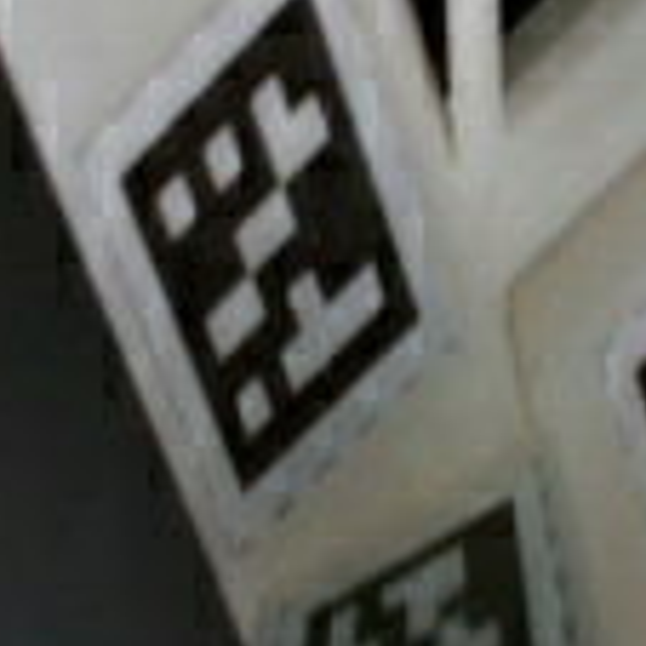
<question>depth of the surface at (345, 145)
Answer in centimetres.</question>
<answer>about 8.3 centimeters</answer>
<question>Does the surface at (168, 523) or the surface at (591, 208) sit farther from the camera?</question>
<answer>the surface at (168, 523)</answer>
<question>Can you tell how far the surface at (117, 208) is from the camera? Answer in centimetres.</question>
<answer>about 8.5 centimeters</answer>
